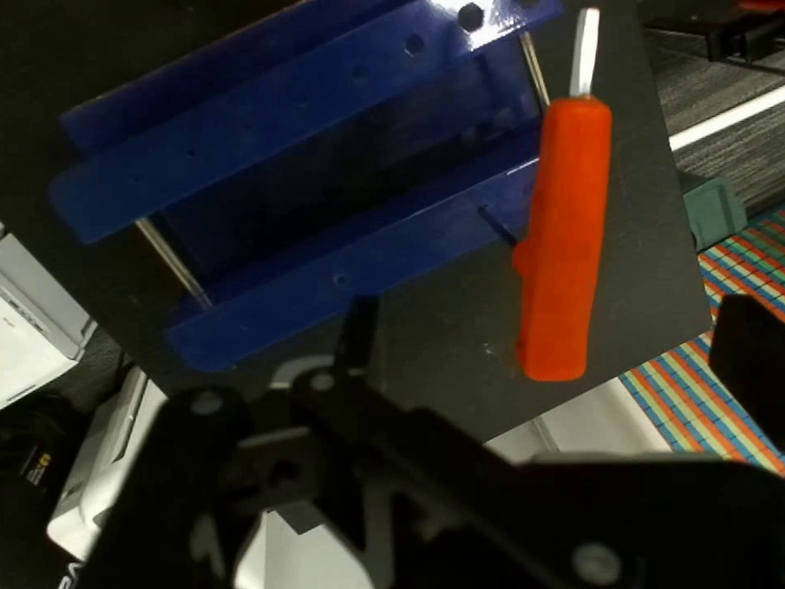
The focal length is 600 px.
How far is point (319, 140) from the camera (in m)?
0.29
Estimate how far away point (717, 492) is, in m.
0.09
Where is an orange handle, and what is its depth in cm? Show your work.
Pixel: (559, 250)
Opposite edges: (540, 379), (577, 98)
Span in pixels = sqrt((577 - 540)^2 + (379 - 98)^2) = 283 px
Actual span: about 7.6 cm
Distance from the camera = focal length * actual span / span in pixels = 600 * 7.6 / 283 = 16.1 cm
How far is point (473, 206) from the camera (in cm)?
26.1
